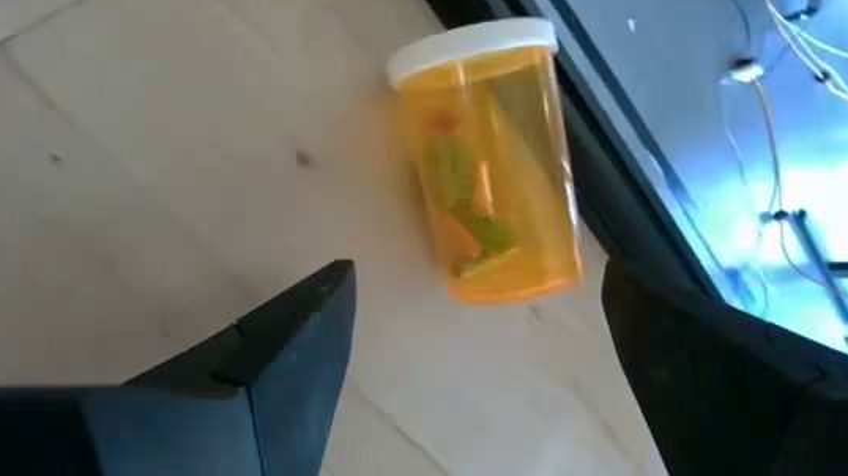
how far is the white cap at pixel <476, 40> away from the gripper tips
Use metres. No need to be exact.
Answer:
About 0.06 m.
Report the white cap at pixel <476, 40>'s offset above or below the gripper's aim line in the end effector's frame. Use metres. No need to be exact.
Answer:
Up by 0.05 m.
